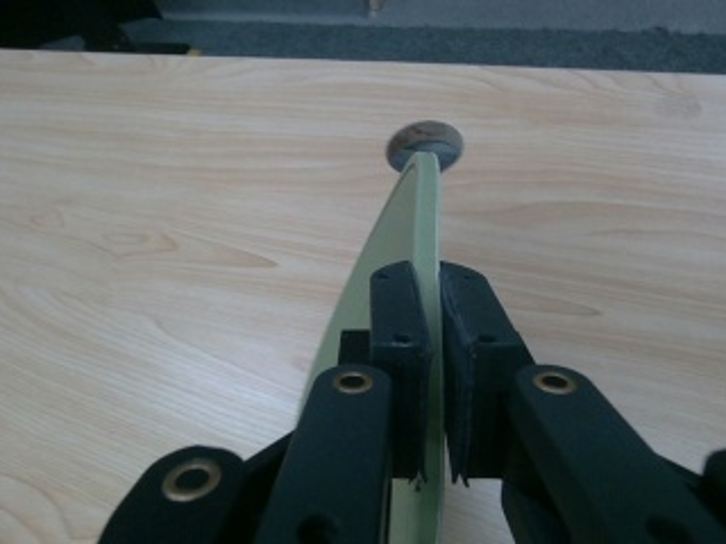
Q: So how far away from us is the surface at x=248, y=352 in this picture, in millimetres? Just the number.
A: 263
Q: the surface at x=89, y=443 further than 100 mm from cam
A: yep
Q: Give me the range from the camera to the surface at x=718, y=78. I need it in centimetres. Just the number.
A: 29.2
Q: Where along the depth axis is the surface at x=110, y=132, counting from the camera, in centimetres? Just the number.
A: 39.6
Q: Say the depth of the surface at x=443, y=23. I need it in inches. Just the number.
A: 51.1
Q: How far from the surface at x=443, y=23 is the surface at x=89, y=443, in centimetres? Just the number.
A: 133.1
